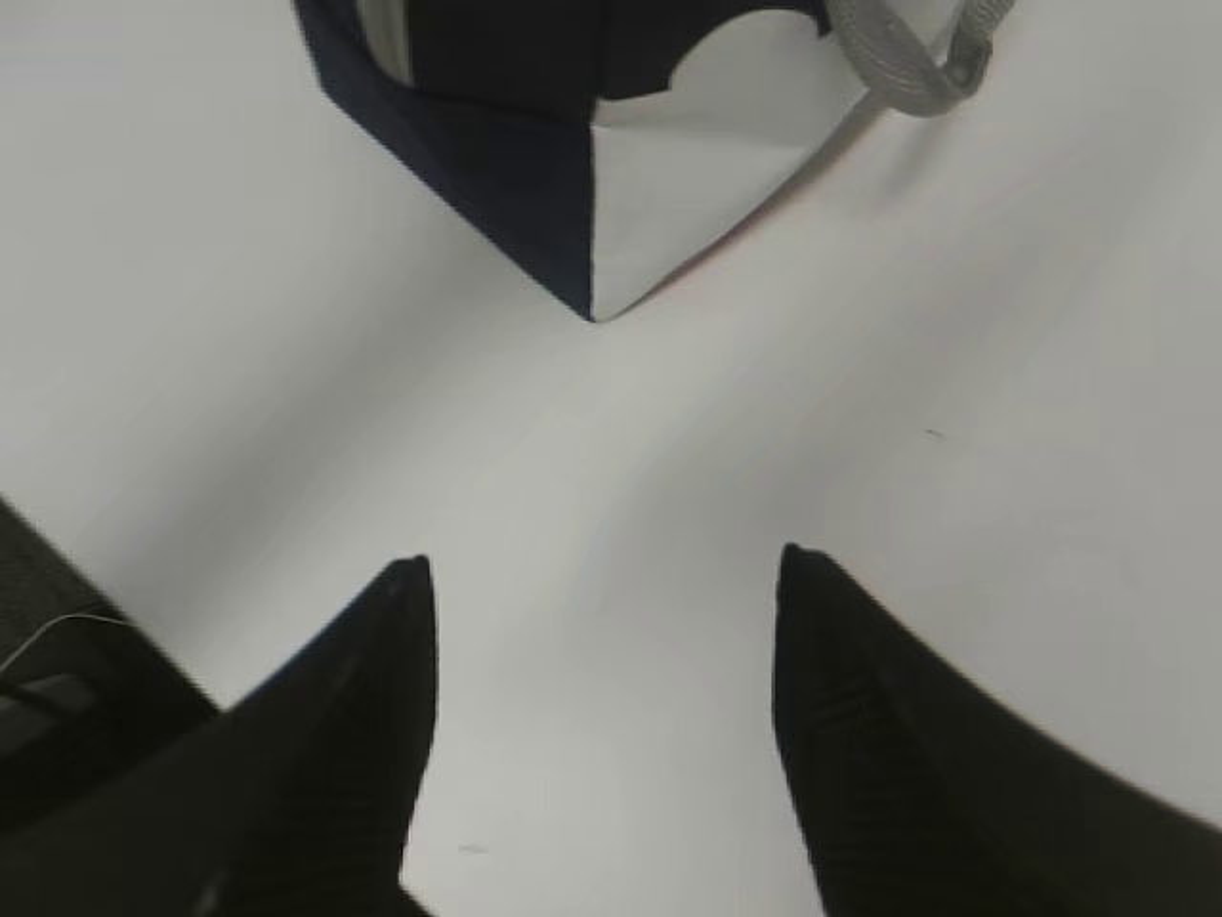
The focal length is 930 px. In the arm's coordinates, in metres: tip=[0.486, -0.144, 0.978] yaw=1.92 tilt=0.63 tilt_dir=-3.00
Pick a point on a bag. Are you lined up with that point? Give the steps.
Bag: at (604, 134)
Where the gripper would land if lowered vertically: (508, 609)
Gap right in the image ≈ 0.017 m
Gap up in the image ≈ 0.120 m
Image right, in the arm's axes = (cos(yaw), sin(yaw)) = (cos(1.92), sin(1.92)) = (-0.342, 0.940)
Image up, in the arm's axes = (-sin(yaw), cos(yaw)) = (-0.940, -0.342)
Move = gap right × image right + gap up × image up = 0.017 × (-0.342, 0.940) + 0.120 × (-0.940, -0.342) = (-0.119, -0.025) m
Goal = tip + move = (0.486, -0.144) + (-0.119, -0.025) = (0.367, -0.169) m
Length of the move = √((-0.119)² + (-0.025)²) = 0.122 m
Lined up (within 0.02 m)? 0.122 ≥ 0.02, so no
